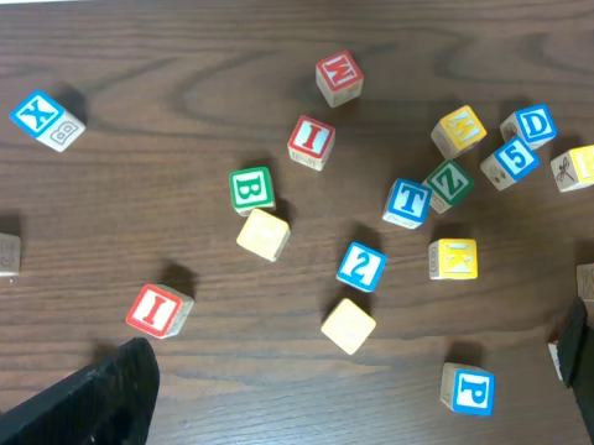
[request] Robot hand: nearer to the block at (40, 116) or to the green-lettered cube at (249, 181)?
[reply] green-lettered cube
